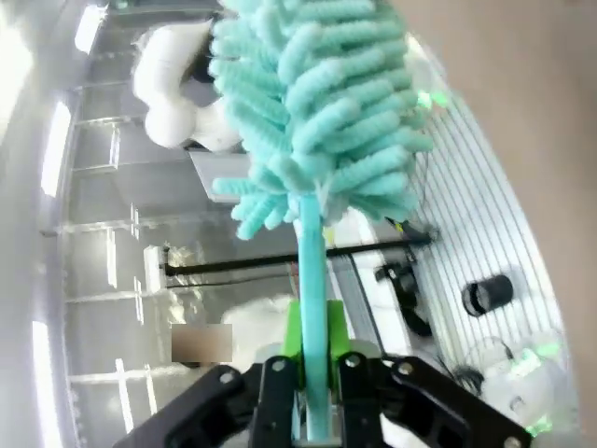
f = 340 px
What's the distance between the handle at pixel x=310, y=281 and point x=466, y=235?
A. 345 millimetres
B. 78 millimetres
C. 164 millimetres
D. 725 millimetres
D
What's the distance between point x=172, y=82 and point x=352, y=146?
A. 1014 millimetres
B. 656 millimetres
B
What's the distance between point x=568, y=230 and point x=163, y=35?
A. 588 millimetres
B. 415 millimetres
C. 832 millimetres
C
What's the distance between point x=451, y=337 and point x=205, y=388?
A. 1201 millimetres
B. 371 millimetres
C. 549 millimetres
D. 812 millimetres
D
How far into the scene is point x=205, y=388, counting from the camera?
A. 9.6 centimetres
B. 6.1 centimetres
A
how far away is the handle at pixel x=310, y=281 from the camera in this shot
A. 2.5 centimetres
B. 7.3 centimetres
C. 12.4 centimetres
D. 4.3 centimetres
C
